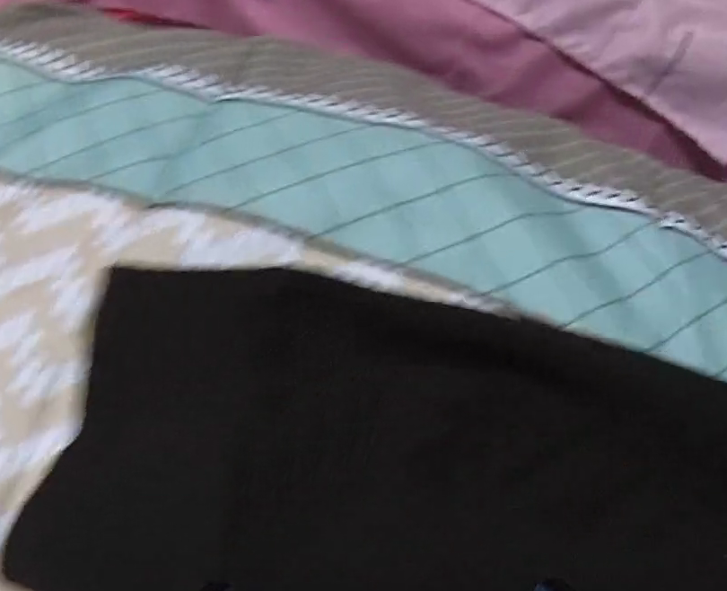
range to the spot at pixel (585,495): 0.219m.
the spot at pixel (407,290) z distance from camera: 0.274m.
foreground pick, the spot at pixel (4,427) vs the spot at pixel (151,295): The spot at pixel (4,427).
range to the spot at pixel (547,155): 0.346m.
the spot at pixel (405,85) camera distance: 0.372m.
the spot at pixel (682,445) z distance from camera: 0.236m.
